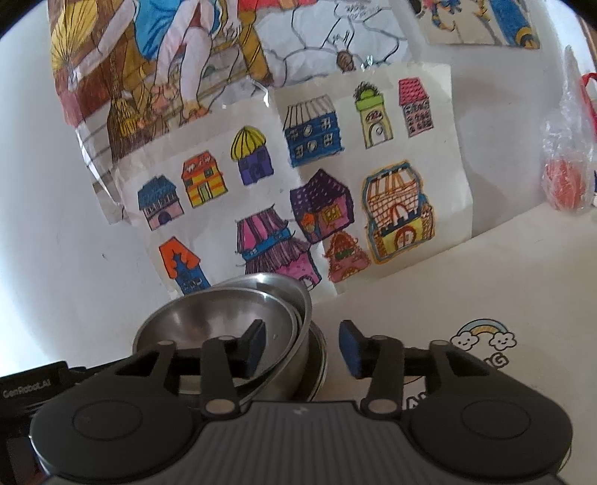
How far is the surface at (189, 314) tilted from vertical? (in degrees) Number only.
26

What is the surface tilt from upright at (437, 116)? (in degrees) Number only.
0

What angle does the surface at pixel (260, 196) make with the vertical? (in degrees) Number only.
2

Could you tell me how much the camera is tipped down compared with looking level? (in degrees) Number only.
23

